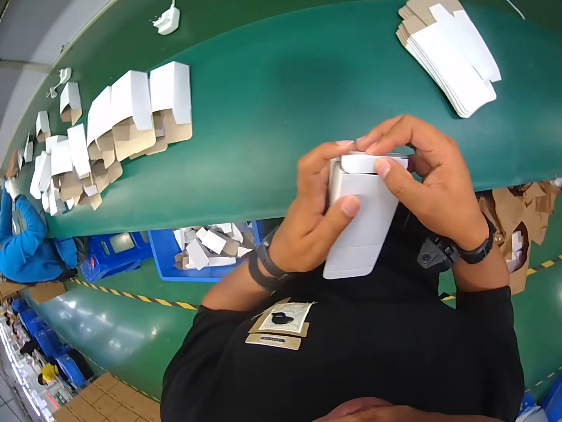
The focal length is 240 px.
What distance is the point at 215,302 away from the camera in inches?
13.98

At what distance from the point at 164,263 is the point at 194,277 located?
6.36 inches

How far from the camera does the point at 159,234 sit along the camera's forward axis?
1.033 m

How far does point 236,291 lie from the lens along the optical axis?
34.8 cm

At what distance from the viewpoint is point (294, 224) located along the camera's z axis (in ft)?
0.761

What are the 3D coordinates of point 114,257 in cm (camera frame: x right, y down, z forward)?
(-99.0, 28.5, 116.5)

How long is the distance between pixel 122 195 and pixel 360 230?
1.705ft

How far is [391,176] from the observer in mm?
175

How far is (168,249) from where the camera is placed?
42.10 inches

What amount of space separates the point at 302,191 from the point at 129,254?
1.444 meters

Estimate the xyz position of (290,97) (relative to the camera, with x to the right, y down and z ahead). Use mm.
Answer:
(15, -175, 344)

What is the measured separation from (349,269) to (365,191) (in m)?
0.108

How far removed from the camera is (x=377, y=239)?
0.245 meters

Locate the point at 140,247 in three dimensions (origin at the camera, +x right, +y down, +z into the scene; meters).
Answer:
(-0.877, 0.234, 1.312)

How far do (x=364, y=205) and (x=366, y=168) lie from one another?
37mm

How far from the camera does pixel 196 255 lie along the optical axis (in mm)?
971

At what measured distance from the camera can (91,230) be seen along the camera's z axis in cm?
52.8

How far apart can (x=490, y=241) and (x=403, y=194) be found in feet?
0.454

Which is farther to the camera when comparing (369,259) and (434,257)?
(369,259)
